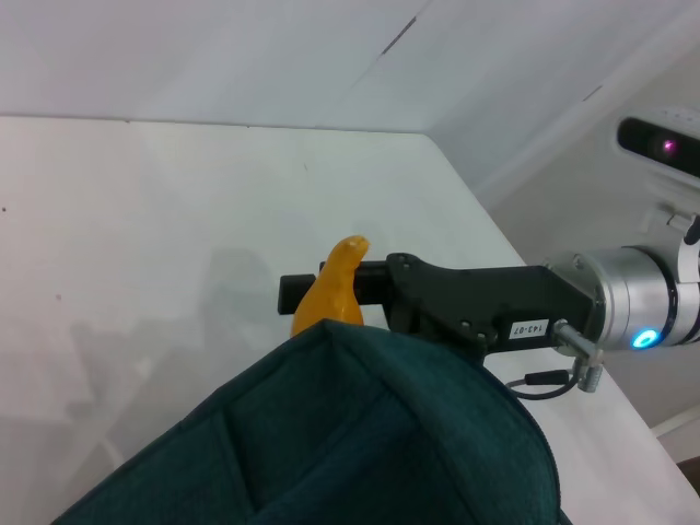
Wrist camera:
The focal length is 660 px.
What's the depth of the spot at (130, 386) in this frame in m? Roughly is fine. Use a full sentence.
The spot at (130, 386) appears at a camera distance of 0.36 m.
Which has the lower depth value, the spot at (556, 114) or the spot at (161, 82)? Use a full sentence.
For the spot at (556, 114) versus the spot at (161, 82), closer to the camera is the spot at (161, 82).
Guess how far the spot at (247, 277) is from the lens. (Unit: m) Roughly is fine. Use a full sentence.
The z-distance from the camera to the spot at (247, 277) is 0.48 m.
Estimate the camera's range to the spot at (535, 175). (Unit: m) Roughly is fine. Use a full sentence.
Seen from the camera, the spot at (535, 175) lies at a depth of 1.51 m.
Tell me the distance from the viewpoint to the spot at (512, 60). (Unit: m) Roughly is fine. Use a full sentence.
From the lens, the spot at (512, 60) is about 0.80 m away.
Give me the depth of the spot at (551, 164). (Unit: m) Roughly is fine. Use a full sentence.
The estimated depth of the spot at (551, 164) from the camera is 1.49 m.
